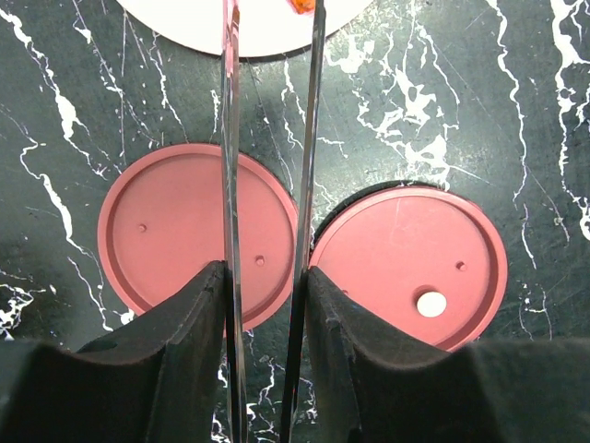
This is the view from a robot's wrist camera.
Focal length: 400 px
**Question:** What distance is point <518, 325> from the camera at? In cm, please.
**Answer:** 32.7 cm

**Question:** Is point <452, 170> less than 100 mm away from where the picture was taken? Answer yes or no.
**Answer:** no

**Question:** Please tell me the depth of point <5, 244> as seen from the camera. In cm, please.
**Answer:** 28.2 cm

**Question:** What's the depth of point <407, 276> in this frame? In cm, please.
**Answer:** 30.4 cm

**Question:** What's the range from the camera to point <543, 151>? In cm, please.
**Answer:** 28.3 cm

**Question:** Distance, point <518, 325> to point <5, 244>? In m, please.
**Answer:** 0.402 m

